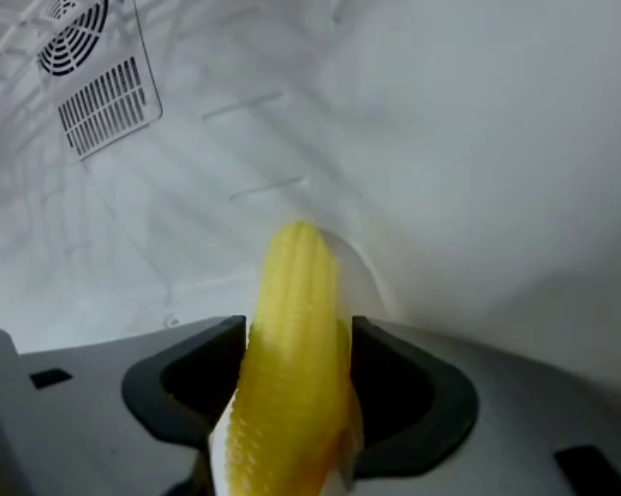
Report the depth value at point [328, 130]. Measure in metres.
0.117 metres
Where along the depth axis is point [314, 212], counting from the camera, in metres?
0.148 metres
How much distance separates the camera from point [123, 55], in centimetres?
7.4 centimetres
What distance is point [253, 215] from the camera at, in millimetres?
146 millimetres
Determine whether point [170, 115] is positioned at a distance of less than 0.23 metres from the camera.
yes
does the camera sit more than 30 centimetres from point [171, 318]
no
